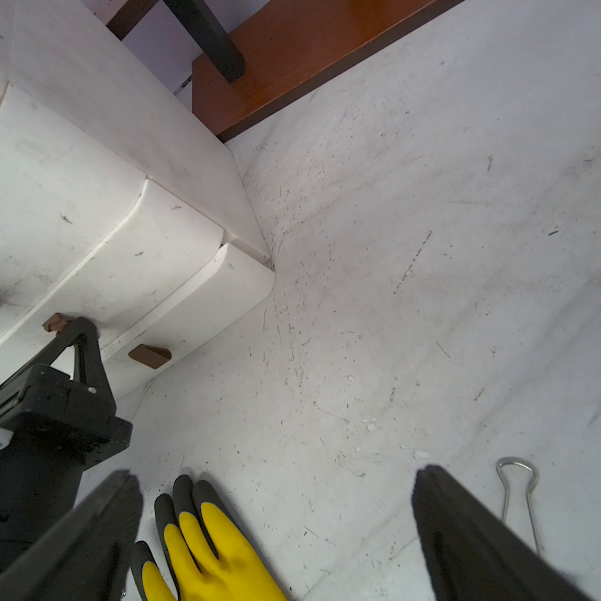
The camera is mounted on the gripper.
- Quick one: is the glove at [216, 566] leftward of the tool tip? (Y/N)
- Y
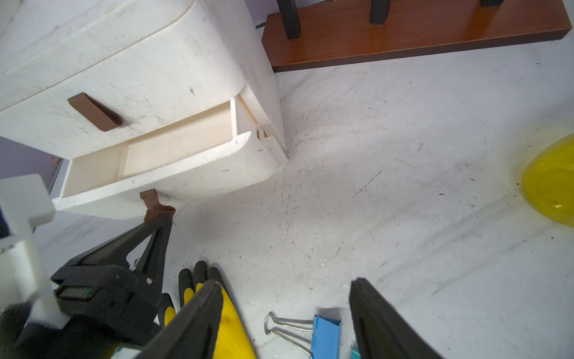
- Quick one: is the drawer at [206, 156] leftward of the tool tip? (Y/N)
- Y
